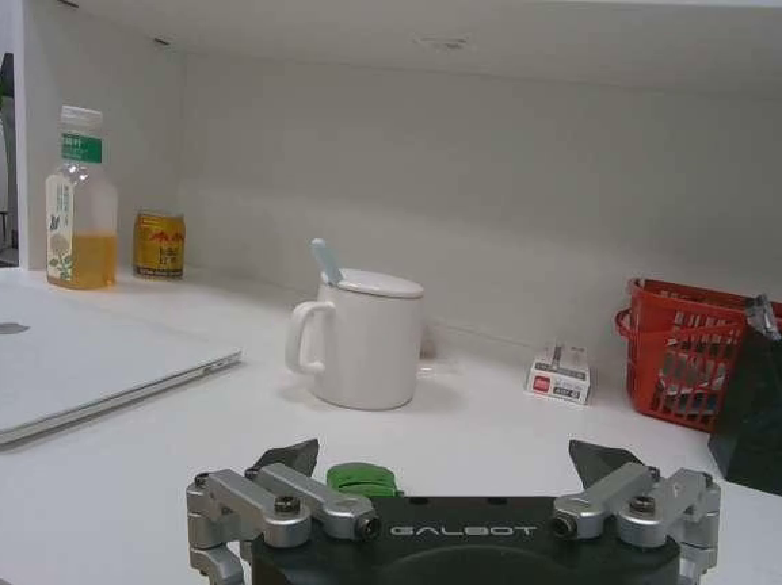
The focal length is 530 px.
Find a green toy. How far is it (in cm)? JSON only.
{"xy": [365, 477], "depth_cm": 28.0}
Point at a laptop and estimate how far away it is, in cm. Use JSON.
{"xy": [87, 373], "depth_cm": 36.1}
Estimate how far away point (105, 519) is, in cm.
24.1
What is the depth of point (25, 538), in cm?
22.2
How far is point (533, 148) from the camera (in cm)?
65.0
